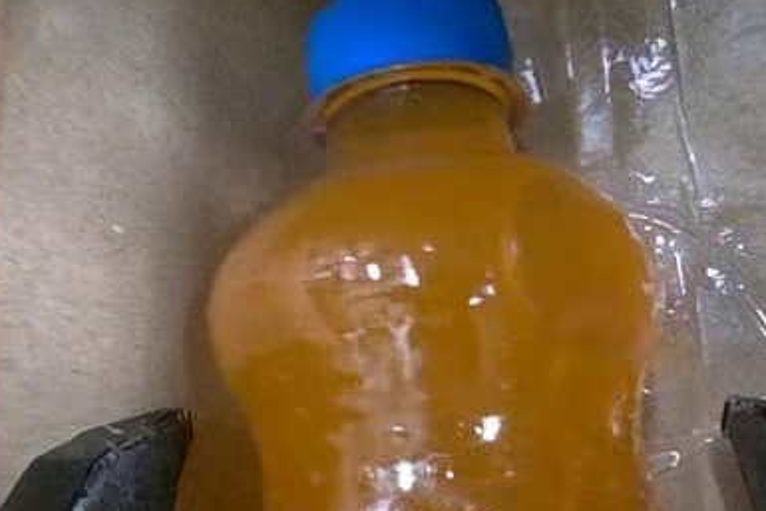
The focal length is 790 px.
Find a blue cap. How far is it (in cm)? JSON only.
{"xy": [408, 26], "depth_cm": 8.8}
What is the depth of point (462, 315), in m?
0.08
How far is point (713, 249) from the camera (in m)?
0.12
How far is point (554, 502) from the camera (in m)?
0.08
